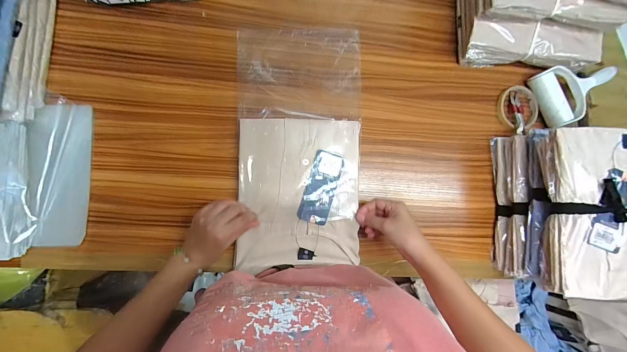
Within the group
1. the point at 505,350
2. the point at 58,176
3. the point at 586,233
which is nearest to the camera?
the point at 505,350

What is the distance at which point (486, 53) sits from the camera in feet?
1.649

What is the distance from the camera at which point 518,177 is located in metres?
0.485

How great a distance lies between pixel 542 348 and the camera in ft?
2.677

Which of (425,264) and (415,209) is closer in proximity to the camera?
(425,264)

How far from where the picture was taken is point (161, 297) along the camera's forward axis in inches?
14.21

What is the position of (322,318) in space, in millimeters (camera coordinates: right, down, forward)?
(7, 117, 218)

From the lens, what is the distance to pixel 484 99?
54.3 cm

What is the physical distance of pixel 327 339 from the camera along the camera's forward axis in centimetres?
20.4

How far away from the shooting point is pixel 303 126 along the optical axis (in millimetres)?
459

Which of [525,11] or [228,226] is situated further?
[525,11]

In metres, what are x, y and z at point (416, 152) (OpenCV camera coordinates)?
(0.202, -0.046, 0.520)

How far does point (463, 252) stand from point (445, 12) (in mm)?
476

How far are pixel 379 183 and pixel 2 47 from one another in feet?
2.005

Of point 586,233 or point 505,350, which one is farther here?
point 586,233

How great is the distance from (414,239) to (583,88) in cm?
46.8

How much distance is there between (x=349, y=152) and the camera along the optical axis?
460 mm

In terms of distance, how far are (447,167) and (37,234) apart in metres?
0.725

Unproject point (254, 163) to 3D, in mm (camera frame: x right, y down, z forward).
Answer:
(-100, -21, 452)

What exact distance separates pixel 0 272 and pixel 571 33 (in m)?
1.116

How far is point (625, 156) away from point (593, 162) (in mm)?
50

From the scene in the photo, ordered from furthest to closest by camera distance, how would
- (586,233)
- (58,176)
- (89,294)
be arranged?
(89,294)
(58,176)
(586,233)

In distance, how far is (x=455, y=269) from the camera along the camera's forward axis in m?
0.498
